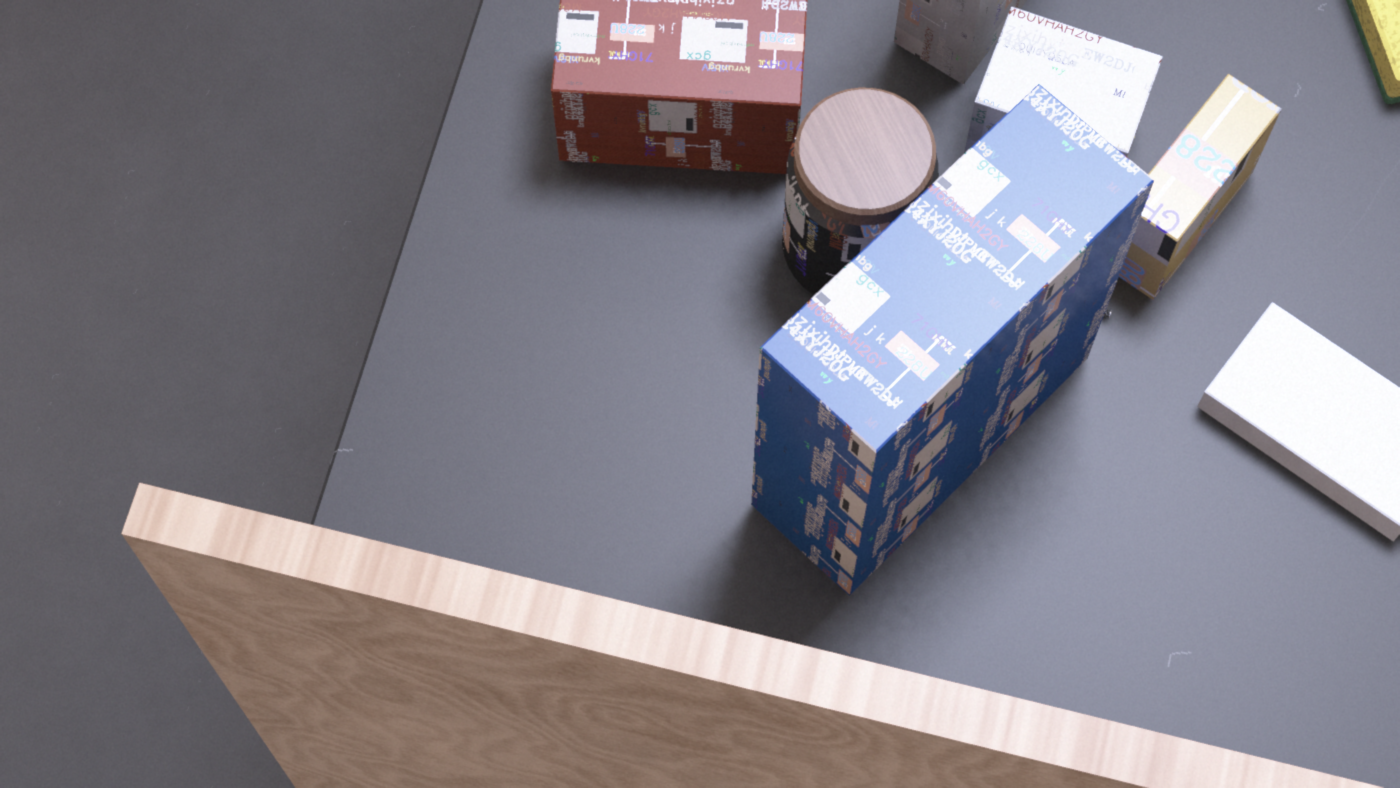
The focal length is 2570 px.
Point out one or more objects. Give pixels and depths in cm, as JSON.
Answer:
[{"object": "jar", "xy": [851, 178], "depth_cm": 111.2}]

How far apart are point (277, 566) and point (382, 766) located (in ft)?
1.010

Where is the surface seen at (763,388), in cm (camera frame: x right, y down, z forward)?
(2.5, -0.2, 102.4)

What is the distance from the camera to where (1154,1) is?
126.0cm

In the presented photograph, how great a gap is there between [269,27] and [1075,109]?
1.144 m

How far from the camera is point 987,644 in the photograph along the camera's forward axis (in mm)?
1144

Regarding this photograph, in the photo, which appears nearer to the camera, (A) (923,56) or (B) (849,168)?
(B) (849,168)

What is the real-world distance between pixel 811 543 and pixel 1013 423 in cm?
10.9

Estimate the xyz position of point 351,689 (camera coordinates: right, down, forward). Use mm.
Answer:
(-145, 123, 1066)

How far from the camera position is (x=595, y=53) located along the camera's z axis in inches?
46.01

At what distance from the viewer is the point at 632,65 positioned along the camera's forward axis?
116.6 centimetres

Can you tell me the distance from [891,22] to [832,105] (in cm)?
14.7

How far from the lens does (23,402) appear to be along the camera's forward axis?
2036mm

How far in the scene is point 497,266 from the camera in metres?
1.210

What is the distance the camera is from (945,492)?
3.781ft

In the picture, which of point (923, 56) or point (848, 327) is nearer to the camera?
point (848, 327)

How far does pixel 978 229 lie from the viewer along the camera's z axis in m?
1.006

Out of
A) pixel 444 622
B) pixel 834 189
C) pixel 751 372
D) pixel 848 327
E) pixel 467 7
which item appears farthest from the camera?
pixel 467 7
